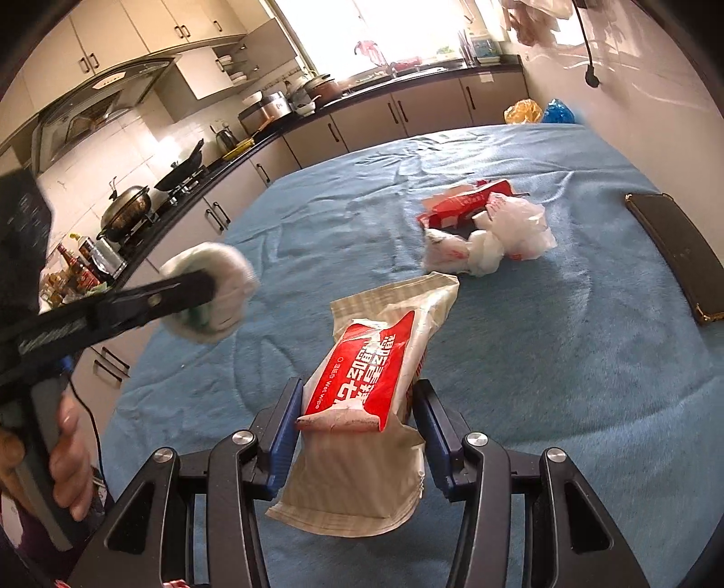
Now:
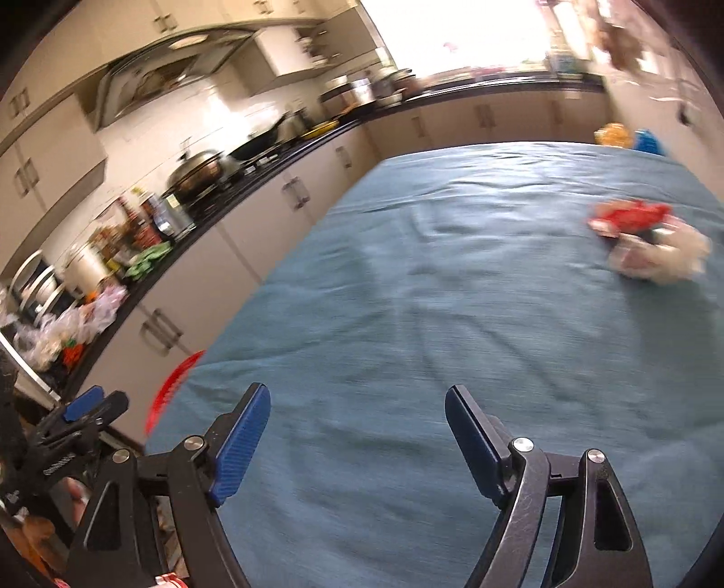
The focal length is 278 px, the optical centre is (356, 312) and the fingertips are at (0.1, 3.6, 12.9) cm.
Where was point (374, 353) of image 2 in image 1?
[211, 372]
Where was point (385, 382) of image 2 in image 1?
[213, 394]
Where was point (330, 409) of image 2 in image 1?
[184, 416]
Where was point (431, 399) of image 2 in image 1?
[234, 406]
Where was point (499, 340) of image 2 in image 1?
[286, 356]
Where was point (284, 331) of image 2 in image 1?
[169, 359]
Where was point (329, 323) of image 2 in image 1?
[193, 350]
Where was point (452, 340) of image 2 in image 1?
[254, 358]
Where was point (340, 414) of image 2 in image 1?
[189, 420]
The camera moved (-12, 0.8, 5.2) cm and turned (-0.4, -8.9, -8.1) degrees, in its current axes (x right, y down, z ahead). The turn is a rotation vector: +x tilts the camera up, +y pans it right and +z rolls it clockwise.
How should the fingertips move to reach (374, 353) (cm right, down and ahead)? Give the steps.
Same point in image 1: (211, 372)
Lens distortion: too large to triangulate
Estimated depth ~ 20.2 cm
Right of the camera = (x - centre x) * depth / focal length = (374 - 356) * 20.2 / 278 = 1.3 cm
Down from the camera = (y - centre y) * depth / focal length = (353 - 312) * 20.2 / 278 = 3.0 cm
Offset = (right, down, depth) - fingertips = (1.3, 3.0, 20.2) - (0.1, 3.6, 12.9) = (1.2, -0.6, 7.3) cm
Between the fingers? no
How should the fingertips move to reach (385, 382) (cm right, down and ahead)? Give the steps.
Same point in image 1: (213, 394)
Lens distortion: too large to triangulate
Estimated depth ~ 18.0 cm
Right of the camera = (x - centre x) * depth / focal length = (385 - 356) * 18.0 / 278 = 1.9 cm
Down from the camera = (y - centre y) * depth / focal length = (382 - 312) * 18.0 / 278 = 4.5 cm
Offset = (right, down, depth) - fingertips = (1.9, 4.5, 18.0) - (0.1, 3.6, 12.9) = (1.8, 0.9, 5.1) cm
Between the fingers? no
